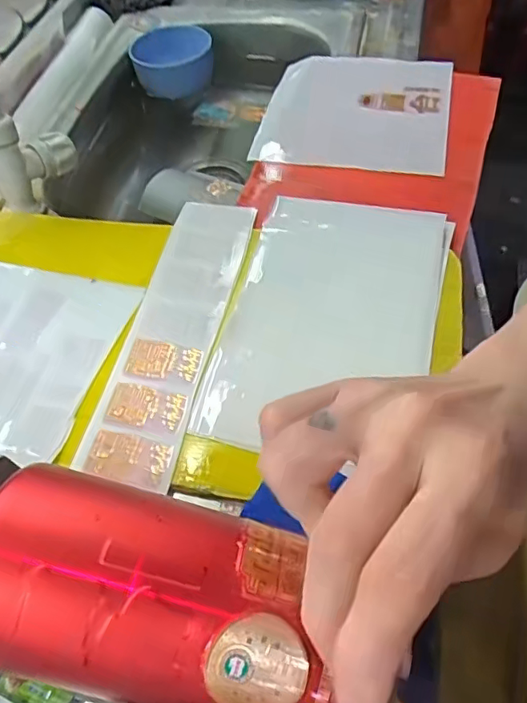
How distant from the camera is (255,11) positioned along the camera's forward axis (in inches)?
29.50

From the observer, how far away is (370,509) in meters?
0.158

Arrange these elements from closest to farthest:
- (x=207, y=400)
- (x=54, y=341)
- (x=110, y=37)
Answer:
(x=207, y=400) < (x=54, y=341) < (x=110, y=37)

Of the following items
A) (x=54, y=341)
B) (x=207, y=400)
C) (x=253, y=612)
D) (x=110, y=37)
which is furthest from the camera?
(x=110, y=37)

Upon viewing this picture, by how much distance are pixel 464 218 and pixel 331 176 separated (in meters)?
0.133

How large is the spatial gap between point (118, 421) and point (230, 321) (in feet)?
0.377

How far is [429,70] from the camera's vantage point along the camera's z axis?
616mm

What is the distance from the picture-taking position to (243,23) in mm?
751

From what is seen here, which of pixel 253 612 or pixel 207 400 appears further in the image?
pixel 207 400

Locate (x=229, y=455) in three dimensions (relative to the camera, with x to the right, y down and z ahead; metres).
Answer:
(-0.023, 0.071, 0.364)

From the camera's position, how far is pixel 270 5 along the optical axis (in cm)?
75.8

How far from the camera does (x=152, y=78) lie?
0.725 m

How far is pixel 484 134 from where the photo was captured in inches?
21.42

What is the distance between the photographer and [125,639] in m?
0.200

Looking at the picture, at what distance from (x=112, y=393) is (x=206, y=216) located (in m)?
0.197

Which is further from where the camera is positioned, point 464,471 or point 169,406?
point 169,406

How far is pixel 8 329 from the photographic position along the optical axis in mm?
448

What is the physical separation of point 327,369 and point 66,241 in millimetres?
274

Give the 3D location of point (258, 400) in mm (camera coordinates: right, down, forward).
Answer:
(-4, 37, 393)

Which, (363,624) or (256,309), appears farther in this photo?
(256,309)

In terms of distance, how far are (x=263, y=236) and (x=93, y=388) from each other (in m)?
0.198

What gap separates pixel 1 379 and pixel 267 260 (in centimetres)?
23.7

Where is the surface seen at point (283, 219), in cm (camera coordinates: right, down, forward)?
(1.9, -12.2, 48.8)
